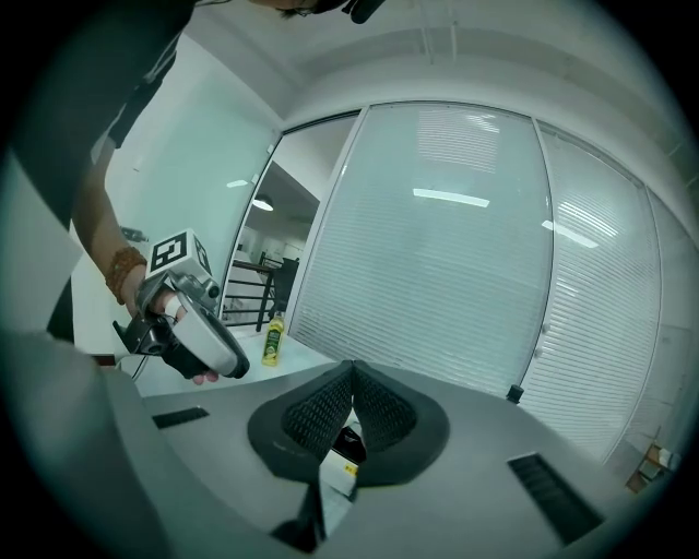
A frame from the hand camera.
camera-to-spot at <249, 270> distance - 194.0 centimetres
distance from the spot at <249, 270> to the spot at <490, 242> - 233.7 centimetres
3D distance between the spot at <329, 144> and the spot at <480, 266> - 178.6 centimetres
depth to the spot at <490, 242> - 50.7 centimetres
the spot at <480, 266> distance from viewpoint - 52.2 centimetres
